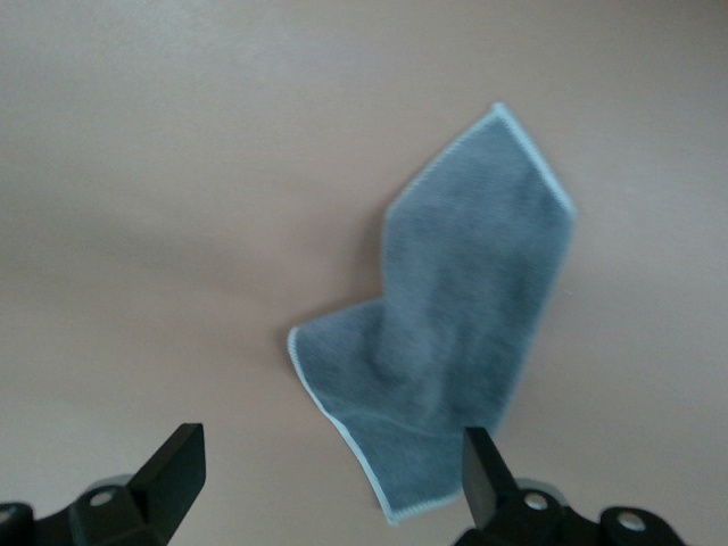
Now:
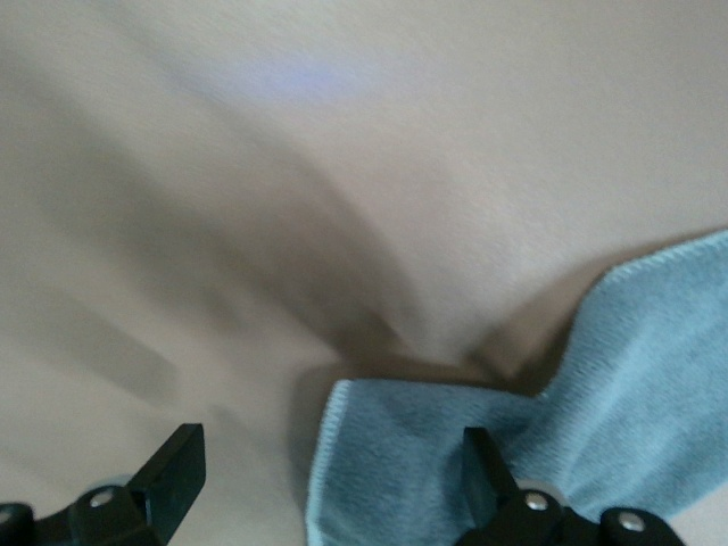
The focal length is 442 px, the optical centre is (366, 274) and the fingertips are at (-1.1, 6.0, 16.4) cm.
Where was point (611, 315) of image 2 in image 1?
[396, 247]
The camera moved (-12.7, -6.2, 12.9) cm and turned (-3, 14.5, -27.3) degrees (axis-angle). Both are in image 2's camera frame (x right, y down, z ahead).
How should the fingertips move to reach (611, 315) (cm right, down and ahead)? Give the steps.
Same point in image 1: (396, 247)
Lens distortion: small
Without the rotation = (396, 247) rotated by (3, -14.5, 27.3) degrees = (302, 215)
Disparity in x = 302 − 611 = -309 px
Pixels from centre = 302 − 366 = -64 px
Depth = (focal length × move right − pixels from centre × move ahead) ÷ disparity = (442 × (-12.7) − (-64) × 12.9) ÷ (-309) = (-5613.4 − (-825.6)) ÷ (-309) = -4787.8 ÷ (-309) = 15.5 cm
Right of the camera = (x − centre x) × depth ÷ focal length = (611 − 366) × 15.5 ÷ 442 = 8.6 cm
Down from the camera = (y − centre y) × depth ÷ focal length = (315 − 274) × 15.5 ÷ 442 = 1.4 cm
Offset = (right, down, depth) − fingertips = (8.6, 1.4, 15.5) − (-1.1, 6.0, 16.4) = (9.7, -4.6, -0.9) cm
Between the fingers? no
